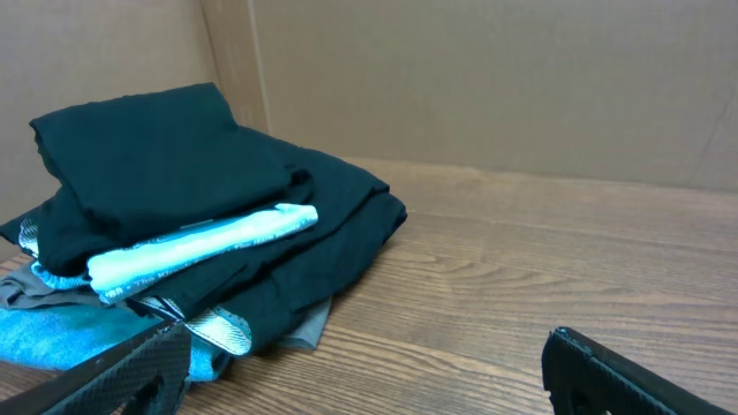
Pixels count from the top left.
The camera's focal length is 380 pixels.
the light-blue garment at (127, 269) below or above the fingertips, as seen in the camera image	above
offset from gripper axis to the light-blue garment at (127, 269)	left: 15.7 centimeters, then down: 6.9 centimeters
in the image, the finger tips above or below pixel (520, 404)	above
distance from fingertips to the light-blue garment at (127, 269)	21.4 centimeters
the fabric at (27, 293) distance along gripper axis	17.2 centimeters
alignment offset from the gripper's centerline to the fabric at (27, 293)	left: 28.2 centimeters, then down: 12.5 centimeters
